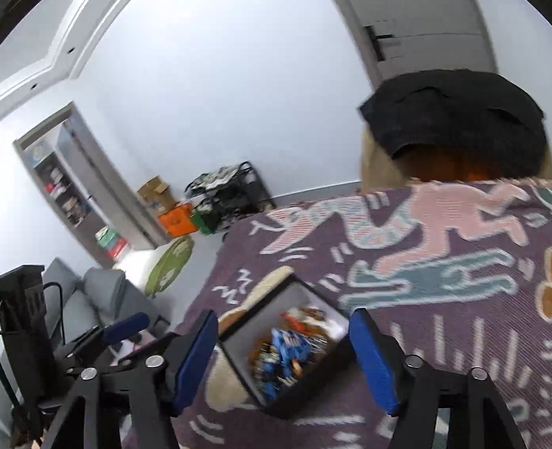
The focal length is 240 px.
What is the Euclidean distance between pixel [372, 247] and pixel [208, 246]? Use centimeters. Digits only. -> 195.1
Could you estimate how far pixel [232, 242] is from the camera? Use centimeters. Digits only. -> 47.3
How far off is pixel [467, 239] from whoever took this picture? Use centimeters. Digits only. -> 24.8
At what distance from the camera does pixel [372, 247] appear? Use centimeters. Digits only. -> 32.0
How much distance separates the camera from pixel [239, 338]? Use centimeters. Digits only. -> 25.2
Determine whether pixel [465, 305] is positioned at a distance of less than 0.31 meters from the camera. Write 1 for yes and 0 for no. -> 1
